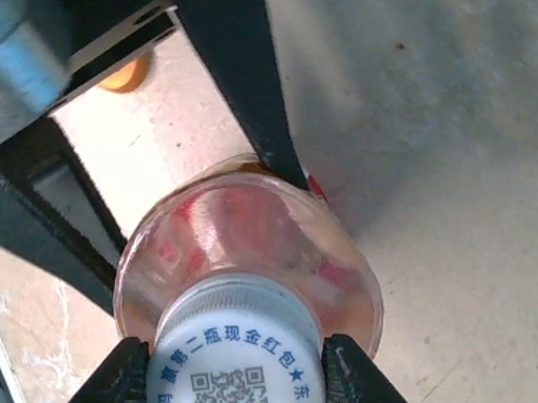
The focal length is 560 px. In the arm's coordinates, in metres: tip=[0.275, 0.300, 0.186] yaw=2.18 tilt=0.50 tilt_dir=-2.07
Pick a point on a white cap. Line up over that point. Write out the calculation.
White cap: at (231, 385)
Going straight down, the gripper lands at: (237, 364)
Offset right in the image ≈ 0.001 m
Offset up in the image ≈ 0.000 m
Image right, in the arm's axes = (cos(yaw), sin(yaw)) = (cos(2.18), sin(2.18)) = (-0.572, 0.820)
Image up, in the arm's axes = (-sin(yaw), cos(yaw)) = (-0.820, -0.572)
Move = offset right × image right + offset up × image up = 0.001 × (-0.572, 0.820) + 0.000 × (-0.820, -0.572) = (-0.001, 0.001) m
Target = tip + move = (0.275, 0.300) + (-0.001, 0.001) = (0.274, 0.301) m
Length of the move = √((-0.001)² + 0.001²) = 0.001 m
Already lined up (within 0.02 m)? 0.001 < 0.02, so yes
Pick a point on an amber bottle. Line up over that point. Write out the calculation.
Amber bottle: at (250, 248)
Going straight down, the gripper lands at: (237, 364)
Offset right in the image ≈ -0.005 m, ignoring height (the point only appears right of the landing spot because of the viewpoint)
Offset up in the image ≈ 0.014 m
Image right, in the arm's axes = (cos(yaw), sin(yaw)) = (cos(2.18), sin(2.18)) = (-0.572, 0.820)
Image up, in the arm's axes = (-sin(yaw), cos(yaw)) = (-0.820, -0.572)
Move = offset right × image right + offset up × image up = -0.005 × (-0.572, 0.820) + 0.014 × (-0.820, -0.572) = (-0.009, -0.012) m
Target = tip + move = (0.275, 0.300) + (-0.009, -0.012) = (0.266, 0.288) m
Length of the move = √((-0.009)² + (-0.012)²) = 0.015 m
Already lined up (within 0.02 m)? 0.015 < 0.02, so yes
